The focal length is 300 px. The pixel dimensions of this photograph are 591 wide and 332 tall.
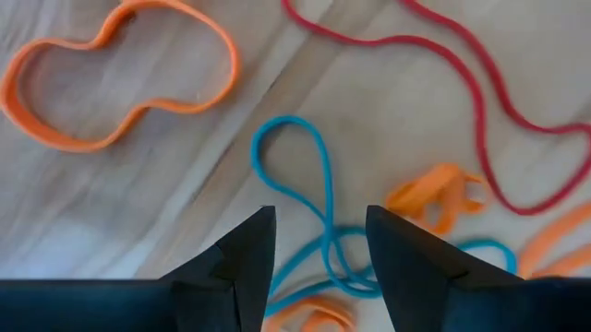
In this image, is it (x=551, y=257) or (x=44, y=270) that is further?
(x=551, y=257)

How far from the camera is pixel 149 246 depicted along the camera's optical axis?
113mm

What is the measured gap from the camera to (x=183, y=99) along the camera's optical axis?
9.7 cm

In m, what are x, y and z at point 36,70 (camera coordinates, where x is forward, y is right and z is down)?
(0.089, -0.078, -0.029)

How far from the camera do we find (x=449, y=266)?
0.208ft

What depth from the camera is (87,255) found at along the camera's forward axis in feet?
0.364

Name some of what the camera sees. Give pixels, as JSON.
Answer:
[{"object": "blue-teal rubber band", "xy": [309, 197]}]

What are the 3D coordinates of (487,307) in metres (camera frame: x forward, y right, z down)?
(0.049, 0.032, 0.023)

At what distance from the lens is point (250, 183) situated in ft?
0.359

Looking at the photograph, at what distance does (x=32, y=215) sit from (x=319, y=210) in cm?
10.2

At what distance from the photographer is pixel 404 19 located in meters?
0.097

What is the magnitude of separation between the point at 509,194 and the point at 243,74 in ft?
0.386

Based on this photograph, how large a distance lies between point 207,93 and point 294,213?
5.3cm

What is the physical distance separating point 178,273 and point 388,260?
0.188 ft

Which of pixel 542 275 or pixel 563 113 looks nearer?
pixel 563 113

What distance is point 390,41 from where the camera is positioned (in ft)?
0.324

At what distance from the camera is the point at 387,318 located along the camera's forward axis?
0.456 feet
